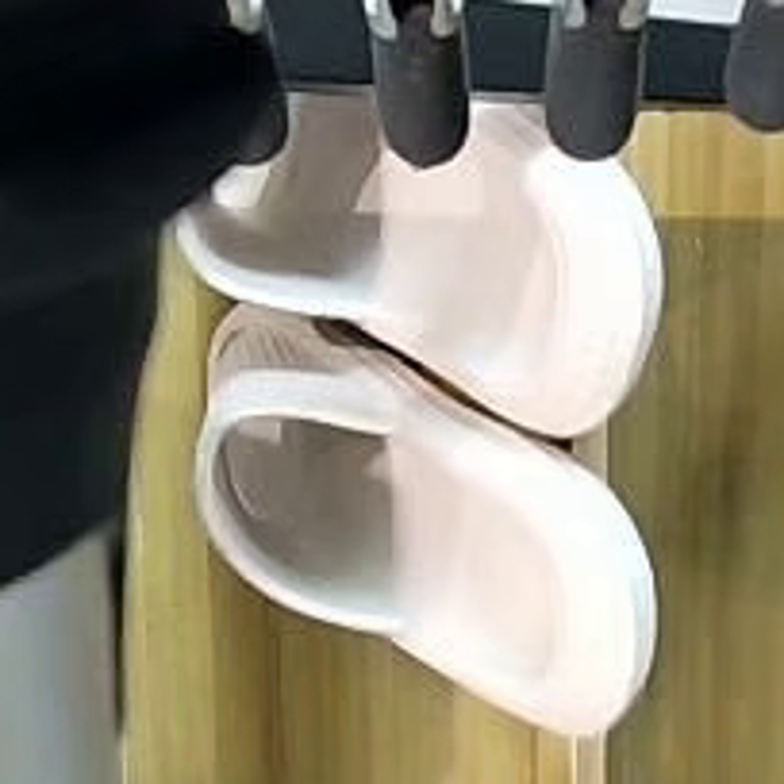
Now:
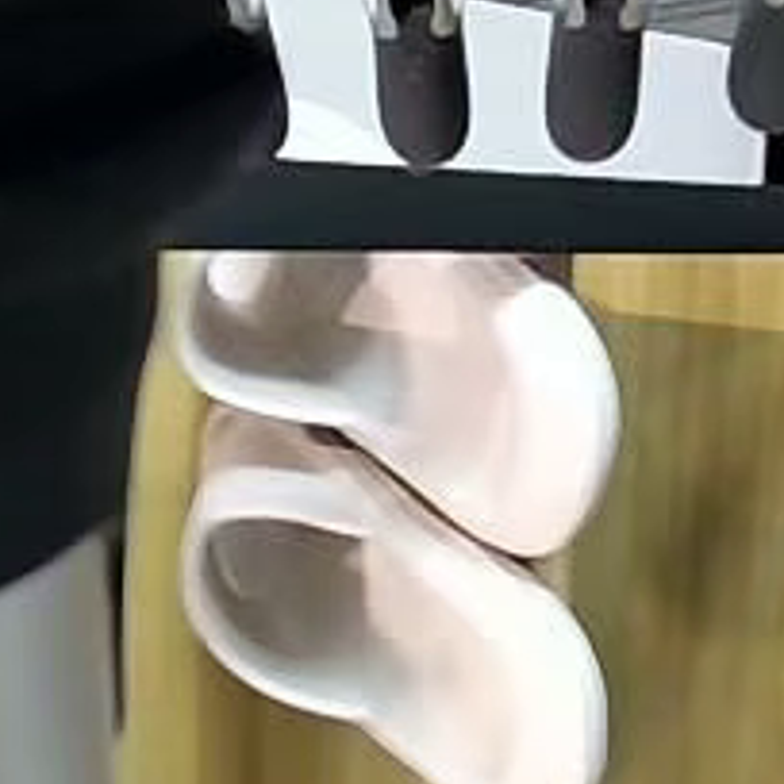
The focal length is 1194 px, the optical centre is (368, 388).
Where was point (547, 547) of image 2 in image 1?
[587, 424]
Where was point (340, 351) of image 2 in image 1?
[355, 241]
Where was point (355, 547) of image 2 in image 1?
[378, 447]
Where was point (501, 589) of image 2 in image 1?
[539, 475]
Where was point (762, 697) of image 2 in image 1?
out of view
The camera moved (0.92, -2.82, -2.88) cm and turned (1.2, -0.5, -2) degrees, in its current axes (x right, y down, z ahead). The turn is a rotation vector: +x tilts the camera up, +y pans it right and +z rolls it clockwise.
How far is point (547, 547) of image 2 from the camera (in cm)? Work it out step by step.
Match in image 1: (587, 424)
Lens distortion: small
Corrected for the turn = (587, 424) rotated by (-1.2, 0.5, 2) degrees = (596, 457)
Shift in y = 457 - 547 = -90 px
Pixels from centre = 457 - 388 = 69 px
Depth = (focal length · move down - pixels from centre · move ahead) / shift = (1194 · (-2.82) - 69 · (-2.88)) / (-90) = (-3367.08 - (-198.72)) / (-90) = -3168.36 / (-90) = 35.2 cm
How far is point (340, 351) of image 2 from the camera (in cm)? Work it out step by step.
Match in image 1: (355, 241)
Lens distortion: small
Corrected for the turn = (355, 241) rotated by (-1.2, 0.5, 2) degrees = (370, 266)
Shift in y = 266 - 351 = -85 px
Pixels from centre = 266 - 388 = -122 px
Depth = (focal length · move down - pixels from centre · move ahead) / shift = (1194 · (-2.82) - (-122) · (-2.88)) / (-85) = (-3367.08 - 351.36) / (-85) = -3718.44 / (-85) = 43.7 cm
